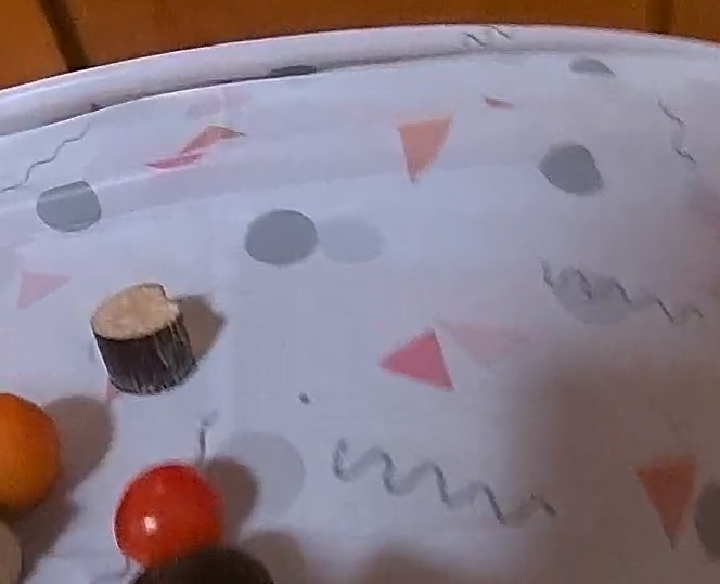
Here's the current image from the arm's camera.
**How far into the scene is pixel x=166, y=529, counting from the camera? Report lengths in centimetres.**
About 16 centimetres from the camera.

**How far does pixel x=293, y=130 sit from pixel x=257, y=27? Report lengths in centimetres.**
I'd say 10 centimetres.

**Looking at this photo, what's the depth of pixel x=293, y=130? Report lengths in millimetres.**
Around 343 millimetres.

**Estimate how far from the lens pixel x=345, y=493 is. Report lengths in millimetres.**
It's roughly 190 millimetres from the lens.

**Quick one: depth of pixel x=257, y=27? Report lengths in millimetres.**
Estimated at 394 millimetres.

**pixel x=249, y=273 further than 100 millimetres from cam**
Yes.

